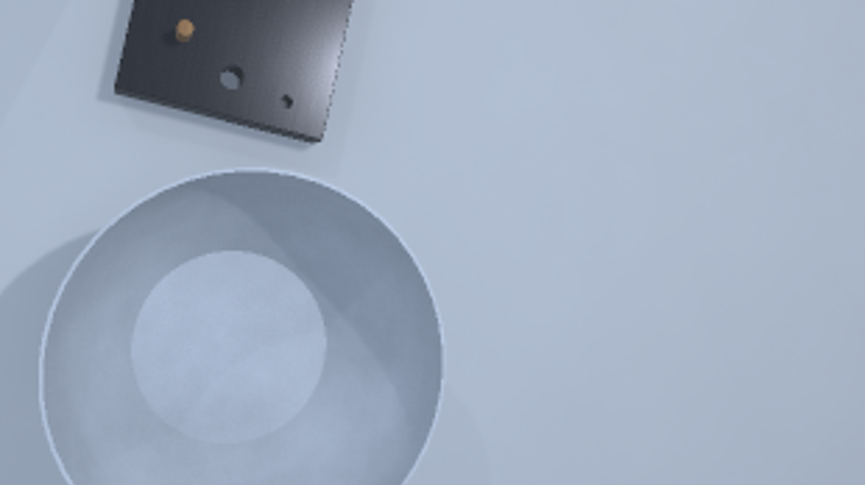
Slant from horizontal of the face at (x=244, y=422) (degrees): 0
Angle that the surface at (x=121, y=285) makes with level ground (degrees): 57
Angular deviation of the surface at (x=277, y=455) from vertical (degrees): 36
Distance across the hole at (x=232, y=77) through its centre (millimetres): 10
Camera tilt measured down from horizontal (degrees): 70
